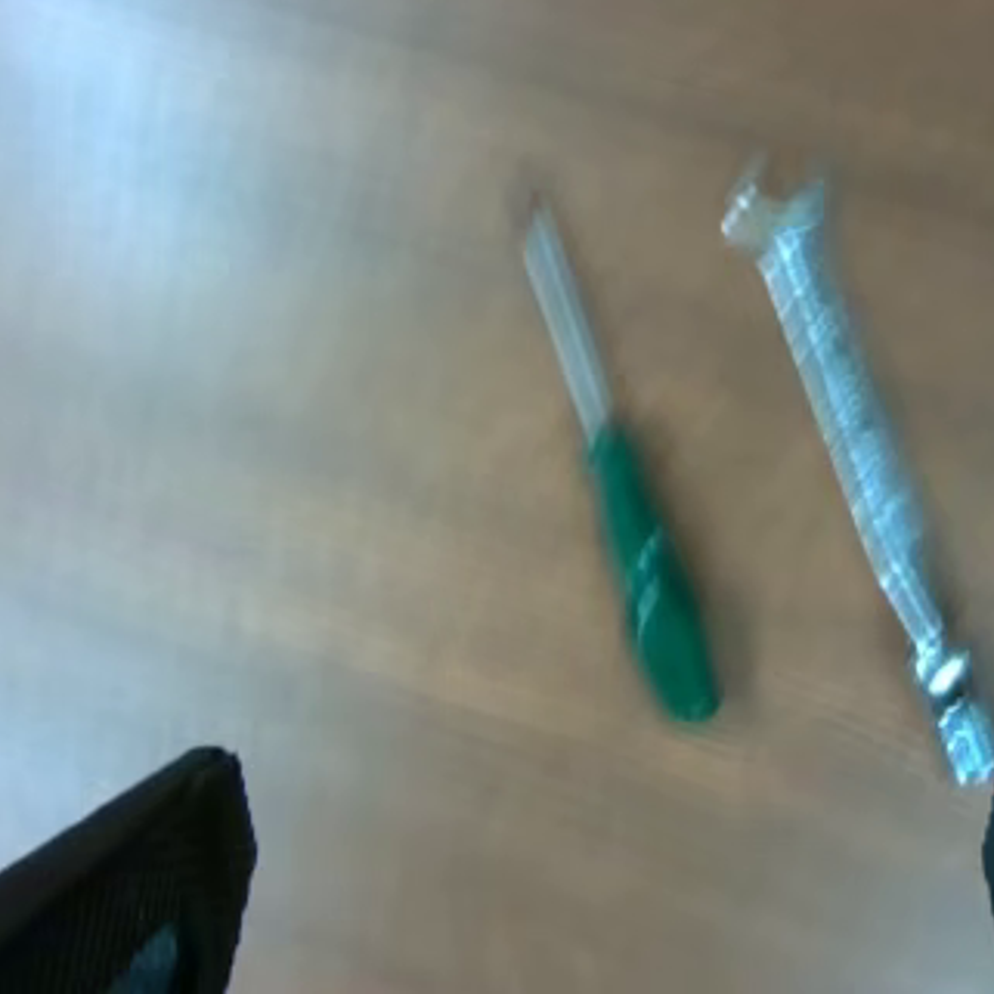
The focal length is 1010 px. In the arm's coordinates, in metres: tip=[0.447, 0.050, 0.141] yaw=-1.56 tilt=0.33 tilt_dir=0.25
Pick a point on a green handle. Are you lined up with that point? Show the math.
Green handle: at (664, 611)
Spot straight below the gripper: (670, 509)
Offset right in the image ≈ -0.001 m
Offset up in the image ≈ -0.024 m
Image right, in the arm's axes = (cos(yaw), sin(yaw)) = (cos(-1.56), sin(-1.56)) = (0.011, -1.000)
Image up, in the arm's axes = (-sin(yaw), cos(yaw)) = (1.000, 0.011)
Move = offset right × image right + offset up × image up = -0.001 × (0.011, -1.000) + (-0.024) × (1.000, 0.011) = (-0.024, 0.001) m
Goal = tip + move = (0.447, 0.050) + (-0.024, 0.001) = (0.423, 0.051) m
Length of the move = √((-0.024)² + 0.001²) = 0.024 m
Lined up (within 0.02 m)? 0.024 ≥ 0.02, so no
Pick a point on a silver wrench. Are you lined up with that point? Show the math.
Silver wrench: at (772, 230)
Spot straight below the gripper: (670, 509)
Offset right in the image ≈ 0.024 m
Offset up in the image ≈ 0.067 m
Image right, in the arm's axes = (cos(yaw), sin(yaw)) = (cos(-1.56), sin(-1.56)) = (0.011, -1.000)
Image up, in the arm's axes = (-sin(yaw), cos(yaw)) = (1.000, 0.011)
Move = offset right × image right + offset up × image up = 0.024 × (0.011, -1.000) + 0.067 × (1.000, 0.011) = (0.067, -0.023) m
Goal = tip + move = (0.447, 0.050) + (0.067, -0.023) = (0.514, 0.027) m
Length of the move = √(0.067² + (-0.023)²) = 0.071 m
Lined up (within 0.02 m)? 0.071 ≥ 0.02, so no
